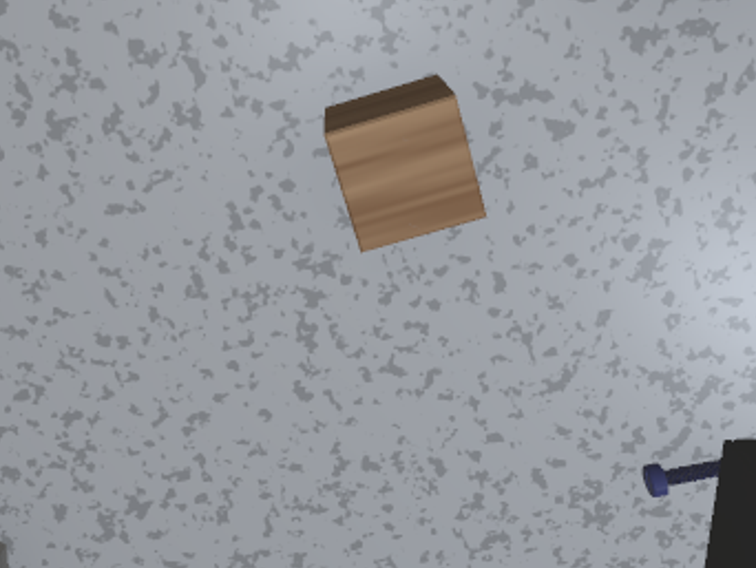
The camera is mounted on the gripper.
Along the hand's own axes, what displacement gets it to the block near x=403, y=162? Report lengths in m. Number only. Count left and up and forward as positive.
-0.019, 0.021, 0.116
Along the hand's own axes, what displacement gets it to point x=615, y=562? Report lengths in m. Number only. Positive means left and up and forward.
-0.108, -0.148, 0.158
Along the hand's own axes, what displacement gets it to point x=396, y=228? Report lengths in m. Number only. Positive means left and up and forward.
-0.018, 0.002, 0.117
How far forward is the bolt, measured from the fingertips along where the gripper points? Report lengths in m. Number only.
0.150
